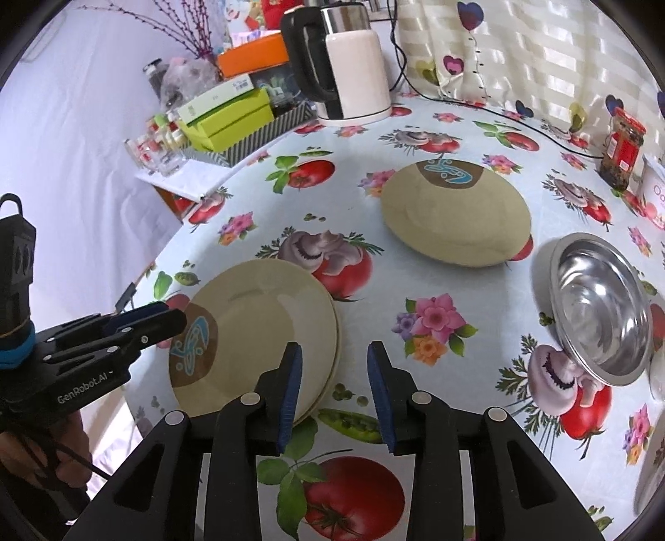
Depth comparison between point column 346, row 102 and point column 518, row 230: which is farther?
=> point column 346, row 102
Given point column 302, row 165 and point column 175, row 152, return the one closer to the camera.
=> point column 302, row 165
So how far is point column 271, row 196 from point column 302, row 165? Round it.
=> 7 centimeters
Compute the depth of point column 336, row 117 in camera coordinates. Round it.
=> 38 centimeters
